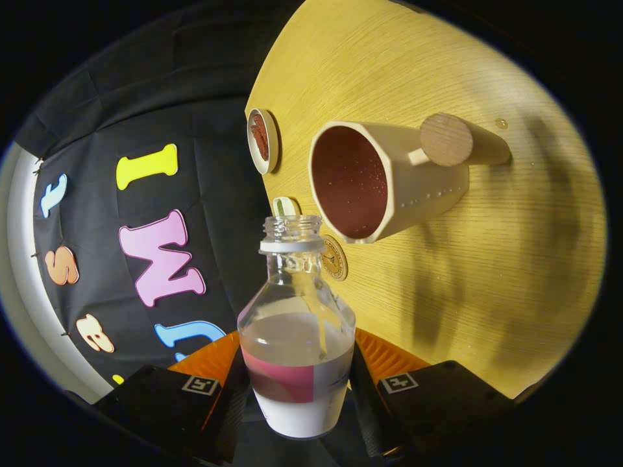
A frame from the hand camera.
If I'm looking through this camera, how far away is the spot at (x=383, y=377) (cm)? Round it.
around 7 centimeters
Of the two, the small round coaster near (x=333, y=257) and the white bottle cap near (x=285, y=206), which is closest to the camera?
the small round coaster
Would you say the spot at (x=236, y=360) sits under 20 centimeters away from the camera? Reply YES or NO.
YES
